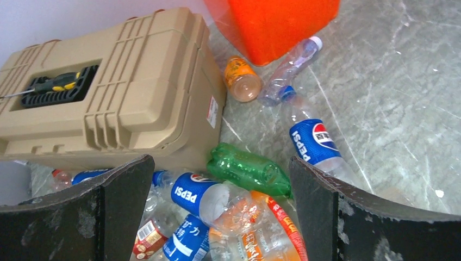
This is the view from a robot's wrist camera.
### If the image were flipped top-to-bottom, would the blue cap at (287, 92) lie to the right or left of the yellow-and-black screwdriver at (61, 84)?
Right.

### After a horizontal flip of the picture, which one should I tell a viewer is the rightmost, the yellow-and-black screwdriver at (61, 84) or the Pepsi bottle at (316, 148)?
The yellow-and-black screwdriver.

